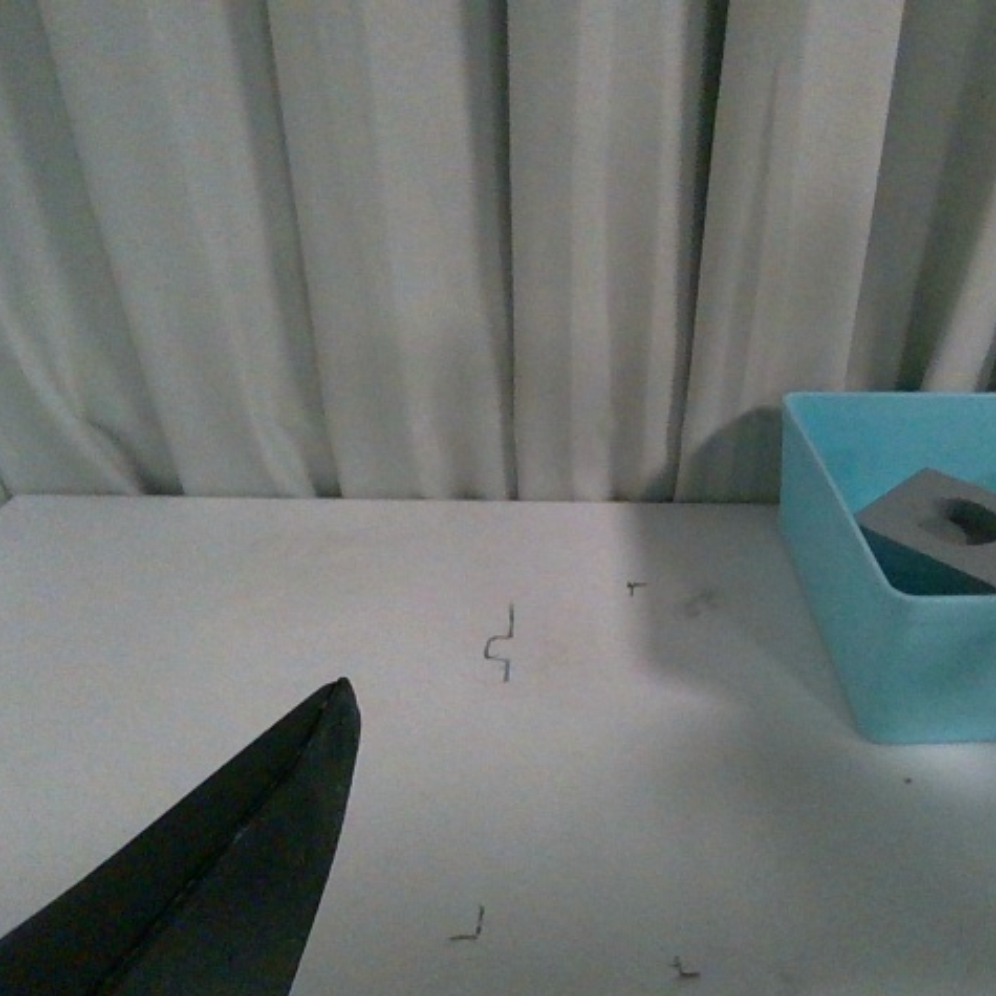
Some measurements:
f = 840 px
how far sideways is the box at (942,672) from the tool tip Right by 6.1 in.
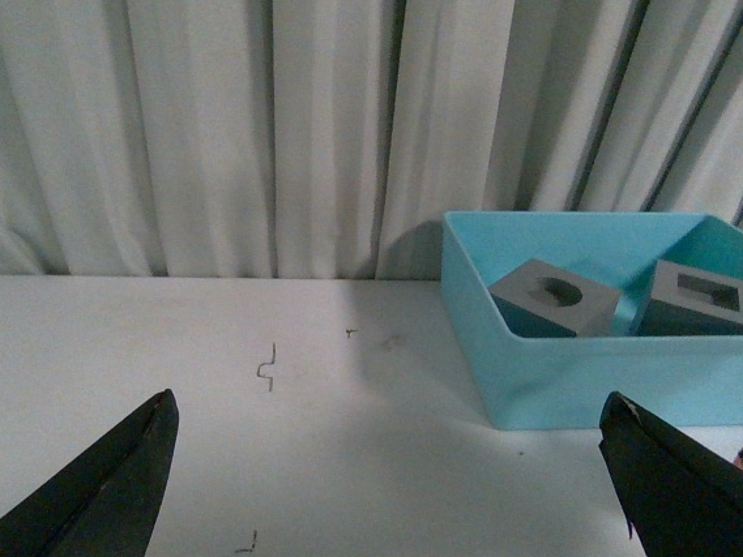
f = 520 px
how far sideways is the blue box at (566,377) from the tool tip Right by 6.8 in.
